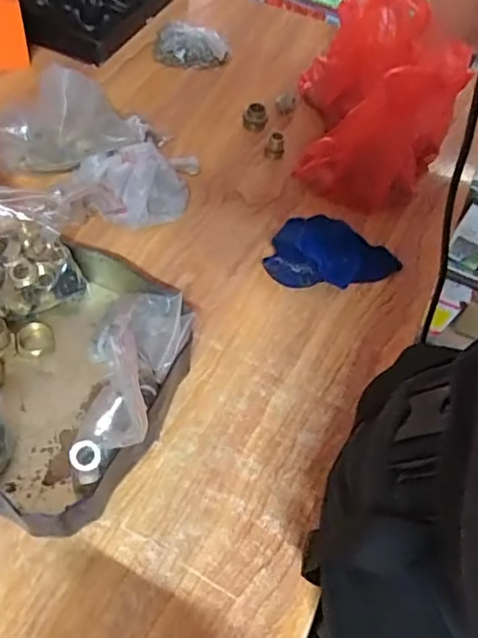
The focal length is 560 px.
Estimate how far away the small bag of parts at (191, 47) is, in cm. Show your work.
Edges: (154, 41), (229, 53)
Actual size ≈ 12.0 cm
Size in pixels = √((229 - 154)² + (53 - 41)²) = 76 px
Distance = focal length × actual size / size in pixels = 560 × 12.0 / 76 = 88.4 cm
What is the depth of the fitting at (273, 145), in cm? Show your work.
Edges: (274, 131), (274, 158)
Actual size ≈ 3.7 cm
Size in pixels = 158 - 131 = 27 px
Distance = focal length × actual size / size in pixels = 560 × 3.7 / 27 = 76.7 cm
